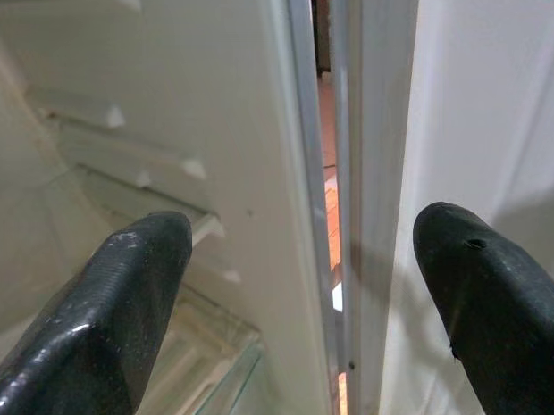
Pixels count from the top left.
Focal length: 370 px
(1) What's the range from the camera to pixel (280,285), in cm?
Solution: 32.0 centimeters.
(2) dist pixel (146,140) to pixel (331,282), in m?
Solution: roughly 0.186 meters
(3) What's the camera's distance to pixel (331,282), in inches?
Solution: Close to 11.4 inches.
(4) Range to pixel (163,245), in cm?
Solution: Around 7.9 centimeters.
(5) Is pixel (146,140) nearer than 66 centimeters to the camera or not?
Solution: Yes
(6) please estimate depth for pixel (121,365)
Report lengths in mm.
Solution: Maybe 63 millimeters.
